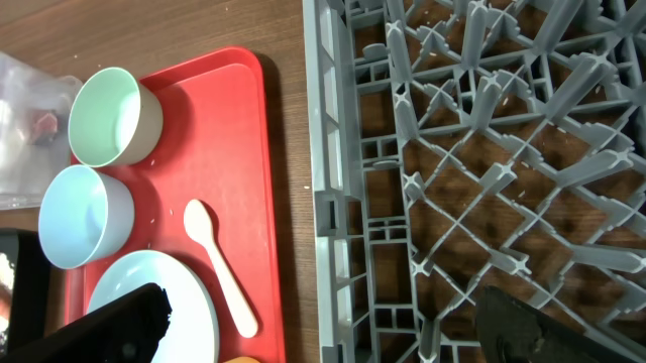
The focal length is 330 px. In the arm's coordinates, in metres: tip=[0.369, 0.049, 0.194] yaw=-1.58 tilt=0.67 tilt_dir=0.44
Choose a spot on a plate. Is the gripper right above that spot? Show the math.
Plate: pixel (189, 343)
Spot straight below the gripper: (396, 257)
Offset right in the image ~ -0.212 m
Offset up in the image ~ -0.093 m
Image right, in the arm's axes = (cos(yaw), sin(yaw)) = (cos(-1.58), sin(-1.58)) = (-0.009, -1.000)
Image up, in the arm's axes = (-sin(yaw), cos(yaw)) = (1.000, -0.009)
Move = offset right * image right + offset up * image up = -0.212 * (-0.009, -1.000) + (-0.093) * (1.000, -0.009) = (-0.091, 0.213) m
Target = tip + move = (0.369, 0.049) + (-0.091, 0.213) = (0.278, 0.262) m
Distance to move = sqrt((-0.091)**2 + 0.213**2) = 0.232 m
Lined up (within 0.02 m)? 0.232 >= 0.02, so no
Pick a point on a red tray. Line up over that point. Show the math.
Red tray: pixel (207, 162)
Spot straight below the gripper: (396, 257)
Offset right in the image ~ -0.206 m
Offset up in the image ~ 0.098 m
Image right, in the arm's axes = (cos(yaw), sin(yaw)) = (cos(-1.58), sin(-1.58)) = (-0.009, -1.000)
Image up, in the arm's axes = (-sin(yaw), cos(yaw)) = (1.000, -0.009)
Move = offset right * image right + offset up * image up = -0.206 * (-0.009, -1.000) + 0.098 * (1.000, -0.009) = (0.100, 0.205) m
Target = tip + move = (0.369, 0.049) + (0.100, 0.205) = (0.469, 0.254) m
Distance to move = sqrt(0.100**2 + 0.205**2) = 0.228 m
Lined up to begin with (within 0.02 m)? 0.228 >= 0.02, so no
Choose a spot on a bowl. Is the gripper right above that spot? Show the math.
Bowl: pixel (86, 217)
Spot straight below the gripper: (396, 257)
Offset right in the image ~ -0.392 m
Offset up in the image ~ 0.038 m
Image right, in the arm's axes = (cos(yaw), sin(yaw)) = (cos(-1.58), sin(-1.58)) = (-0.009, -1.000)
Image up, in the arm's axes = (-sin(yaw), cos(yaw)) = (1.000, -0.009)
Move = offset right * image right + offset up * image up = -0.392 * (-0.009, -1.000) + 0.038 * (1.000, -0.009) = (0.042, 0.392) m
Target = tip + move = (0.369, 0.049) + (0.042, 0.392) = (0.411, 0.441) m
Distance to move = sqrt(0.042**2 + 0.392**2) = 0.394 m
Lined up (within 0.02 m)? 0.394 >= 0.02, so no
